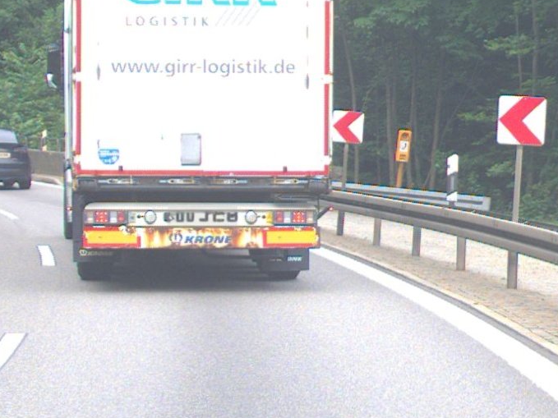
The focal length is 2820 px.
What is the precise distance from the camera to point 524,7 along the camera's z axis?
72.1m

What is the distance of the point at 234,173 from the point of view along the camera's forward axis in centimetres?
2718

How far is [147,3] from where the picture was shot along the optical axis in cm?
2689

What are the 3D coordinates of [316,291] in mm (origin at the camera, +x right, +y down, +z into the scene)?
(386, 844, 28725)

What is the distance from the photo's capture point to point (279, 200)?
29642mm

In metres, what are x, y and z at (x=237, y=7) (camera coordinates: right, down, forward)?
(-0.40, -1.91, 26.94)

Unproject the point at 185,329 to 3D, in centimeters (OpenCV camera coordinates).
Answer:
(-77, 98, 2310)

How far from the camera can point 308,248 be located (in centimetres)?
2732

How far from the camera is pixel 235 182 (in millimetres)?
26928

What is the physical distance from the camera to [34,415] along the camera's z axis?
52.9 ft

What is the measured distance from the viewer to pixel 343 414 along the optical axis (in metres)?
16.2

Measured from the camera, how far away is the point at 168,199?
27456 millimetres
